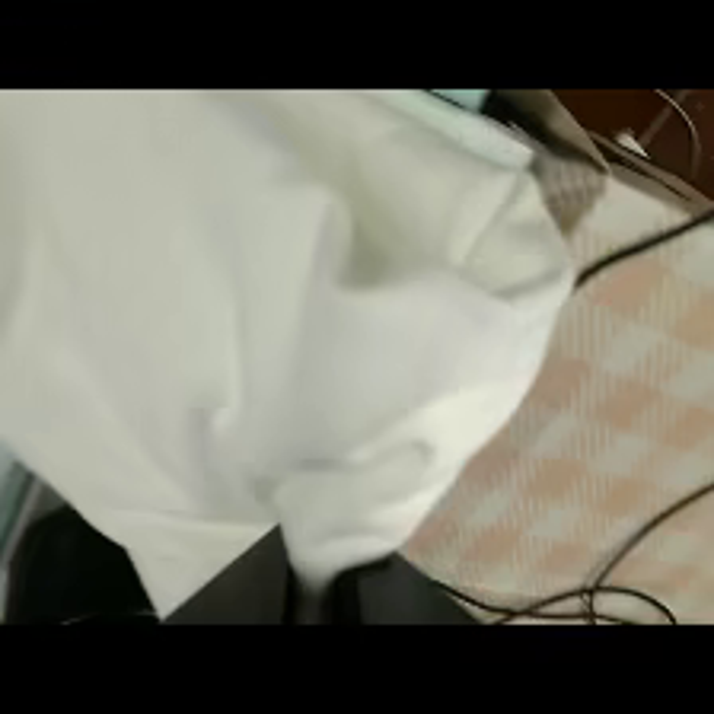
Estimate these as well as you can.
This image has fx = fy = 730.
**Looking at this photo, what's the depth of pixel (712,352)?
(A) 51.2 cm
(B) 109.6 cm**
A

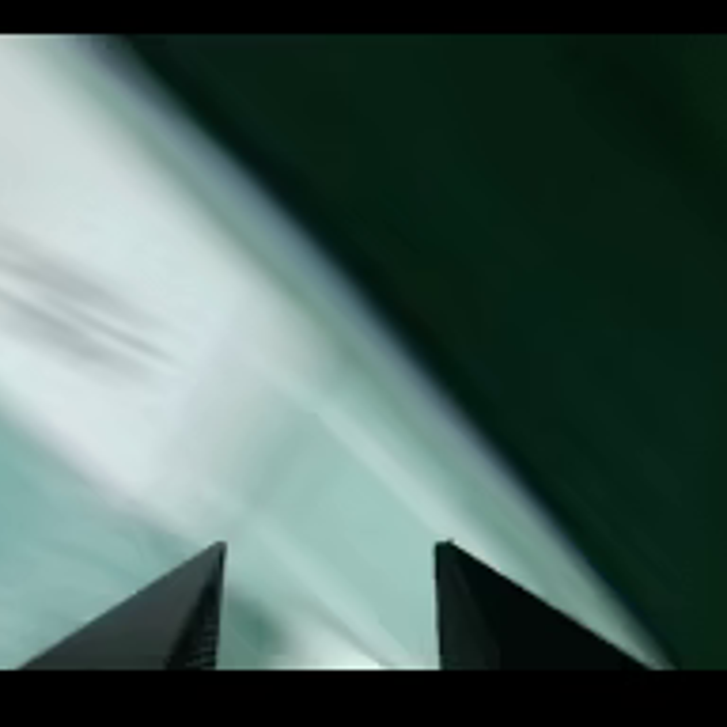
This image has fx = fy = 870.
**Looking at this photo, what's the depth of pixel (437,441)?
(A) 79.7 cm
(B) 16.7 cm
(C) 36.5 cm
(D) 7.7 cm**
C

